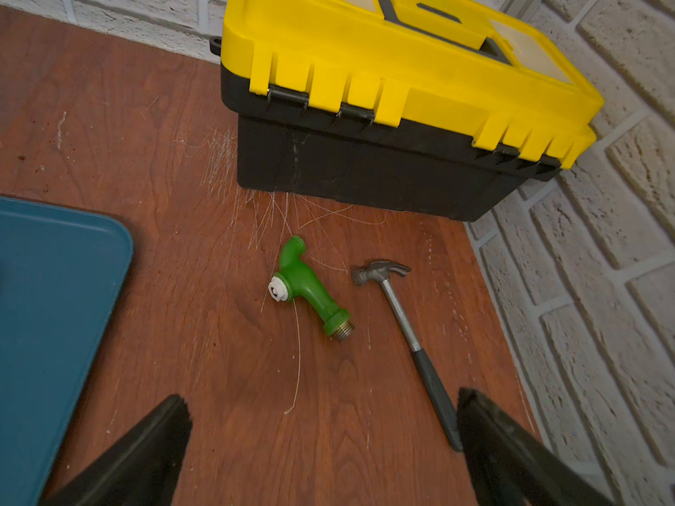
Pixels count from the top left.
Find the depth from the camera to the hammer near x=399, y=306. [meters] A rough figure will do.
Estimated at 0.29 m.
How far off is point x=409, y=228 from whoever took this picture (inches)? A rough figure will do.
Depth: 14 in.
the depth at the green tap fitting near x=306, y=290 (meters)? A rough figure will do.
It's 0.25 m away.
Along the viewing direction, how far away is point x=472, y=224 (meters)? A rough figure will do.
Roughly 0.43 m.
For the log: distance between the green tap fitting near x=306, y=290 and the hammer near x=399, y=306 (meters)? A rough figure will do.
roughly 0.10 m
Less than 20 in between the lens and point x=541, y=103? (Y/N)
Y
